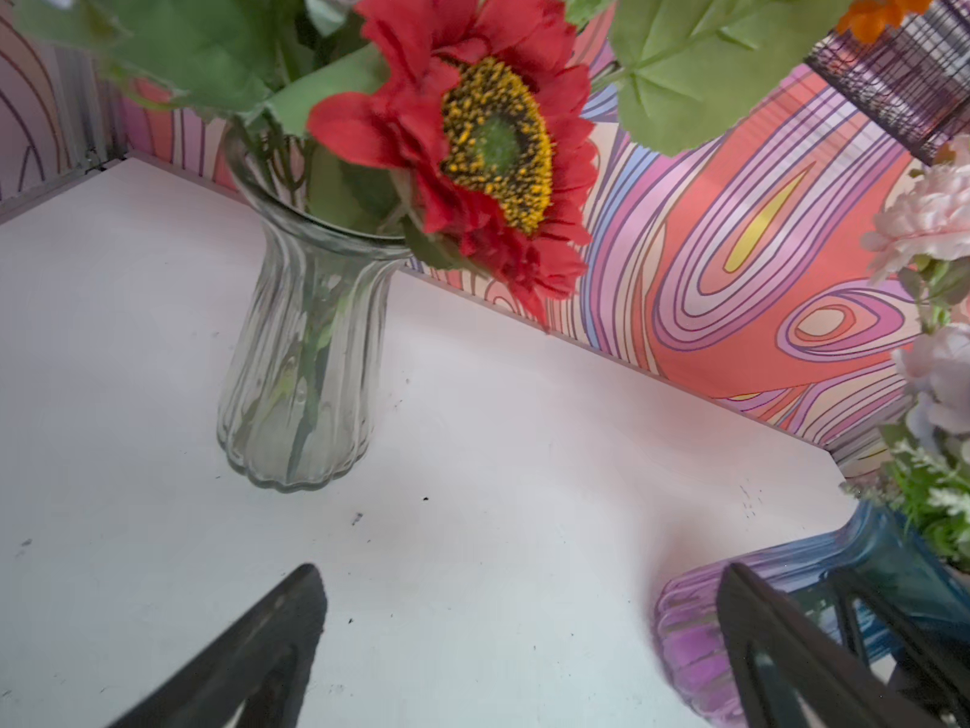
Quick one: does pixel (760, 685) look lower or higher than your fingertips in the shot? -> lower
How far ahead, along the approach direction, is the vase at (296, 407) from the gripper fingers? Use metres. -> roughly 0.157 m
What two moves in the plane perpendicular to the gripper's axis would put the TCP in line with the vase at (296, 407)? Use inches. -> 5.5 in to the left / 2.1 in down
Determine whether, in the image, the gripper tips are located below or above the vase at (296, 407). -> below
